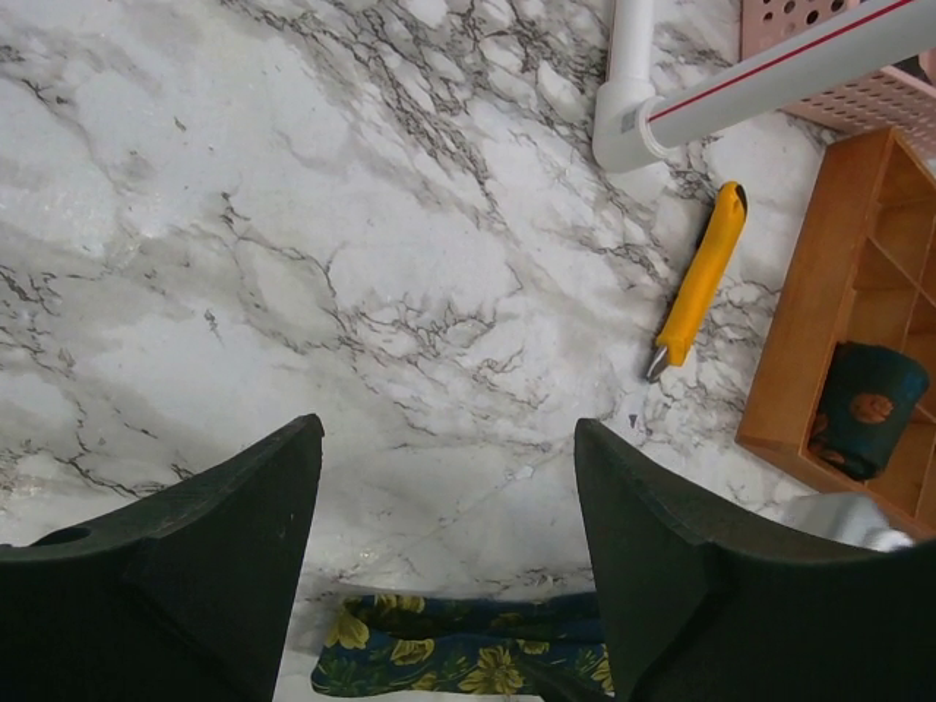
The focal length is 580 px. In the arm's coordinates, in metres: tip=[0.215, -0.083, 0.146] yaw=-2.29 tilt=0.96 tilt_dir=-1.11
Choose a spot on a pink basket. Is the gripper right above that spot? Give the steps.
Pink basket: pixel (885, 98)
Spot straight below the gripper: (317, 394)
Offset right in the picture ≈ 0.380 m
Offset up in the picture ≈ 0.196 m
Picture right, in the arm's axes = (cos(yaw), sin(yaw)) = (cos(-2.29), sin(-2.29)) = (-0.659, -0.752)
Picture up, in the arm's axes = (-sin(yaw), cos(yaw)) = (0.752, -0.659)
Move = offset right × picture right + offset up × picture up = 0.380 × (-0.659, -0.752) + 0.196 × (0.752, -0.659) = (-0.103, -0.415) m
Goal = tip + move = (0.215, -0.083) + (-0.103, -0.415) = (0.112, -0.498) m
Distance to move = √((-0.103)² + (-0.415)²) = 0.428 m
Lined up (within 0.02 m)? 0.428 ≥ 0.02, so no
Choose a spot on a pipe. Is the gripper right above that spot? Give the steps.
Pipe: pixel (875, 35)
Spot straight below the gripper: (317, 394)
Offset right in the picture ≈ 0.163 m
Offset up in the picture ≈ 0.134 m
Picture right, in the arm's axes = (cos(yaw), sin(yaw)) = (cos(-2.29), sin(-2.29)) = (-0.659, -0.752)
Picture up, in the arm's axes = (-sin(yaw), cos(yaw)) = (0.752, -0.659)
Move = offset right × picture right + offset up × picture up = 0.163 × (-0.659, -0.752) + 0.134 × (0.752, -0.659) = (-0.007, -0.211) m
Goal = tip + move = (0.215, -0.083) + (-0.007, -0.211) = (0.208, -0.294) m
Distance to move = √((-0.007)² + (-0.211)²) = 0.211 m
Lined up (within 0.02 m)? 0.211 ≥ 0.02, so no
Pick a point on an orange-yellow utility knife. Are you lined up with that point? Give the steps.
Orange-yellow utility knife: pixel (699, 284)
Spot straight below the gripper: (317, 394)
Offset right in the picture ≈ 0.238 m
Offset up in the picture ≈ 0.062 m
Picture right, in the arm's axes = (cos(yaw), sin(yaw)) = (cos(-2.29), sin(-2.29)) = (-0.659, -0.752)
Picture up, in the arm's axes = (-sin(yaw), cos(yaw)) = (0.752, -0.659)
Move = offset right × picture right + offset up × picture up = 0.238 × (-0.659, -0.752) + 0.062 × (0.752, -0.659) = (-0.110, -0.220) m
Goal = tip + move = (0.215, -0.083) + (-0.110, -0.220) = (0.105, -0.303) m
Distance to move = √((-0.110)² + (-0.220)²) = 0.246 m
Lined up (within 0.02 m)? 0.246 ≥ 0.02, so no
